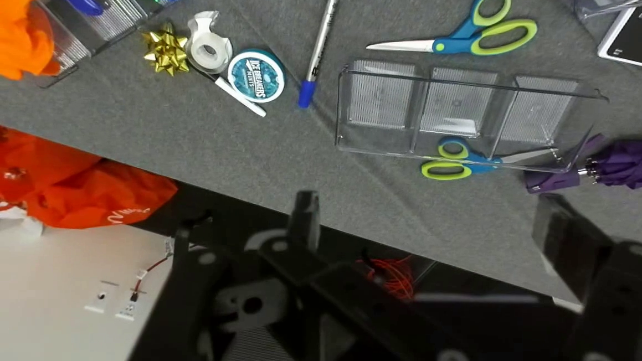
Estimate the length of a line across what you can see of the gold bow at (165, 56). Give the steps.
True span ~ 6.4 cm
Edges: (163, 26), (167, 74)
Apparent span = sqrt((167 - 163)**2 + (74 - 26)**2) = 48 px
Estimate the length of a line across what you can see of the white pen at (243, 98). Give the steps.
True span ~ 10.2 cm
Edges: (207, 72), (265, 114)
Apparent span = sqrt((265 - 207)**2 + (114 - 72)**2) = 72 px
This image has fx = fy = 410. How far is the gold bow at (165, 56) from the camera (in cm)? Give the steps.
Depth = focal length * true span / apparent span = 410 * 6.4 / 48 = 54.7 cm
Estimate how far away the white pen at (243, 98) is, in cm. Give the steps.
Depth = focal length * true span / apparent span = 410 * 10.2 / 72 = 58.1 cm
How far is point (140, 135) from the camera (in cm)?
68.2
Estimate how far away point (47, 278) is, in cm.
162.9
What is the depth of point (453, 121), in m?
0.600
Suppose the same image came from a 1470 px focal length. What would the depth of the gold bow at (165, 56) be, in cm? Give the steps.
Depth = focal length * true span / apparent span = 1470 * 6.4 / 48 = 196.0 cm
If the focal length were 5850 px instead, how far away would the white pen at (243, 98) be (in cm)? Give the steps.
Depth = focal length * true span / apparent span = 5850 * 10.2 / 72 = 828.7 cm
